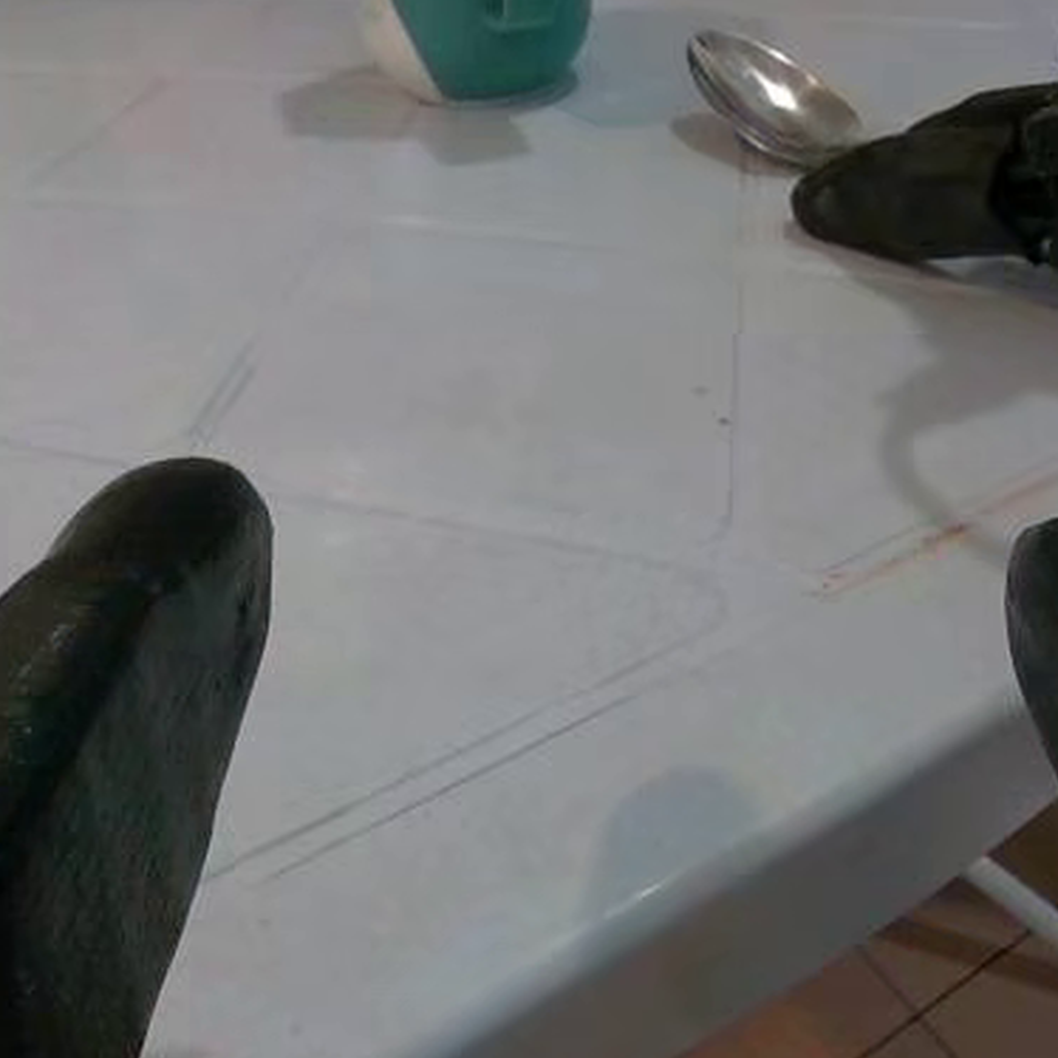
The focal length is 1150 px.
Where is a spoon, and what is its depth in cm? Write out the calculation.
Location: (782, 108)
Edges: (741, 137), (793, 64)
Size in the image = sqrt((793 - 741)^2 + (137 - 64)^2) = 90 px
Actual size: about 2.5 cm
Distance = focal length * actual size / size in the image = 1150 * 2.5 / 90 = 31.9 cm
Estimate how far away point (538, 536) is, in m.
0.21
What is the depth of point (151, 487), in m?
0.09
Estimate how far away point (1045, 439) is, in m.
0.23
